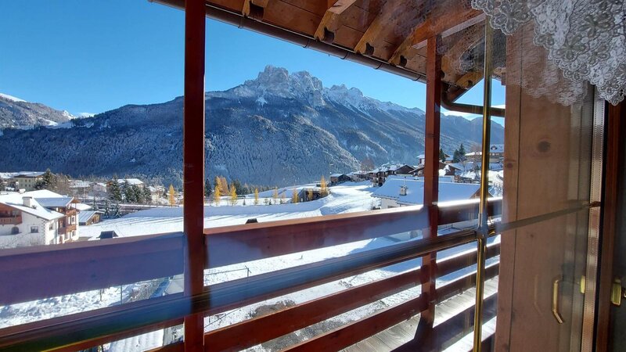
1. What does the wooden post seen at <431, 167> measure across? I need it in metres.
0.12 m
2. Give the true size of the wooden post seen at <431, 167> along its longest axis. I need it in metres.
2.46 m
3. What distance is the wooden post seen at <431, 167> from the camera at? I need it in metres.
2.71 m
4. Looking at this photo, what's the depth of the wooden handrail seen at <326, 231>? I need it in metres.
1.99 m
